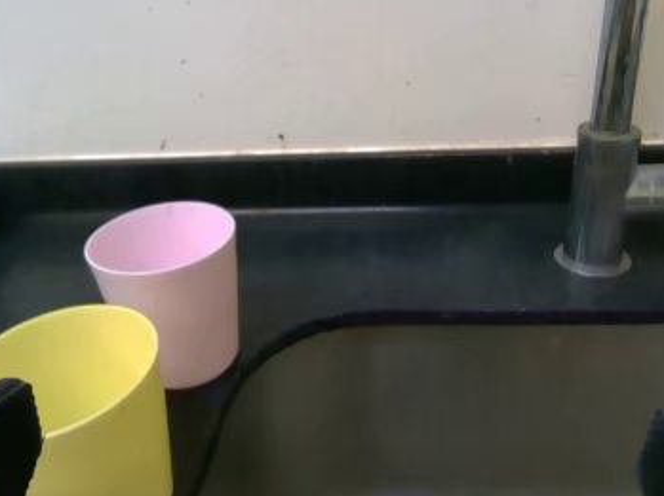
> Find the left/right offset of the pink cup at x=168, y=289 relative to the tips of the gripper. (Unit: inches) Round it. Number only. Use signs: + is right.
-4
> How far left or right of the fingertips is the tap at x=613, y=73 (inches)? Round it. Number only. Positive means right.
+5
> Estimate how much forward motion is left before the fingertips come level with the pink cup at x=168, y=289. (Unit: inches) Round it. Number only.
6
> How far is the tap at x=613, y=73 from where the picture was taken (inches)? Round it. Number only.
14
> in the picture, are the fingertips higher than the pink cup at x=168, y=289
no
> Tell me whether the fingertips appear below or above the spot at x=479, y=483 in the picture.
above
